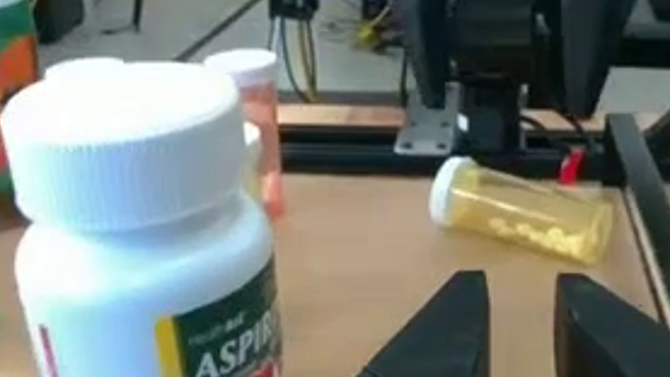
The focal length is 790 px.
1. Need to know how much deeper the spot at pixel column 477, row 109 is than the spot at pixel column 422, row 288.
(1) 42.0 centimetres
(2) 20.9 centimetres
1
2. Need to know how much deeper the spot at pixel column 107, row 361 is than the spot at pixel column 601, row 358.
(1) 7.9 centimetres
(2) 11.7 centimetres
1
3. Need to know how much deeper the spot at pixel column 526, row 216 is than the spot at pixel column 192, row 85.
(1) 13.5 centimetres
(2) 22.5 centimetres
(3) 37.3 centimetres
1
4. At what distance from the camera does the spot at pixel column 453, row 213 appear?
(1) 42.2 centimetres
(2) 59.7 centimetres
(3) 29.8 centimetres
3
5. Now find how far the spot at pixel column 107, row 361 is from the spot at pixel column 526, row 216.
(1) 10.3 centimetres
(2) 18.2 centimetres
2
